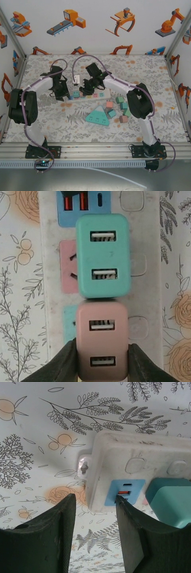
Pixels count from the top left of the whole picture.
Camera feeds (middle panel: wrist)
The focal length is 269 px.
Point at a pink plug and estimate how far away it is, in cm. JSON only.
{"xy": [102, 339], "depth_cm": 13.2}
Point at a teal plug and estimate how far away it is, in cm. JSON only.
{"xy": [101, 254], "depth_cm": 12.9}
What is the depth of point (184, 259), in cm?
20.9
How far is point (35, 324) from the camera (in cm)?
20.4
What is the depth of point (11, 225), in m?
0.20
